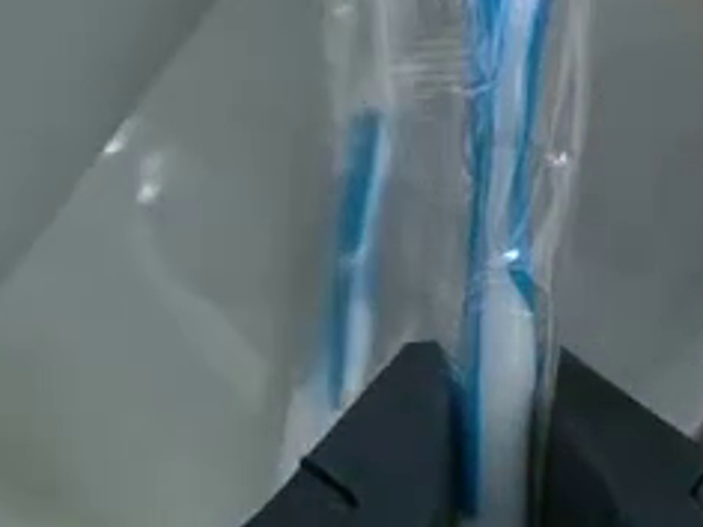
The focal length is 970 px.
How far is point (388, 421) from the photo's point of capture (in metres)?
0.084

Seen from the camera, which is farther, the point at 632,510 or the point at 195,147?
the point at 195,147

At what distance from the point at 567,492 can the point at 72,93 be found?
0.146 m

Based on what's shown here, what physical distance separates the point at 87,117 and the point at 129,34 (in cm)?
2.1

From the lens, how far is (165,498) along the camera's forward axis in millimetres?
222

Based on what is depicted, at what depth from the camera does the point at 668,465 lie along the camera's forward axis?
75mm

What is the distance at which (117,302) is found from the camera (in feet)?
0.734

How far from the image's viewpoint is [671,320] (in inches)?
7.95

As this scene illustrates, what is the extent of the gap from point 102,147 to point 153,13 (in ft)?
0.121

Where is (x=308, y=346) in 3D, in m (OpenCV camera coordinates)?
(-0.009, 0.018, 0.214)

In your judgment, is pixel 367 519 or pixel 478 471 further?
pixel 478 471

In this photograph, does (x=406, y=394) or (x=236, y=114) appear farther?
(x=236, y=114)

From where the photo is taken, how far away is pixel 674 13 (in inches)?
7.95

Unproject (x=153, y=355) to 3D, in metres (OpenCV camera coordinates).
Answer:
(-0.044, 0.020, 0.223)

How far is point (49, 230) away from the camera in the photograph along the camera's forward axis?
0.743 feet

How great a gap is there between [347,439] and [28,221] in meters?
0.157

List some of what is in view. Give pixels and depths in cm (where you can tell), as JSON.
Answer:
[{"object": "wrapped toothbrush", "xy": [475, 55]}, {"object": "white bin", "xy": [58, 266], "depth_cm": 22.6}]

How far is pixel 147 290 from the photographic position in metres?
0.223
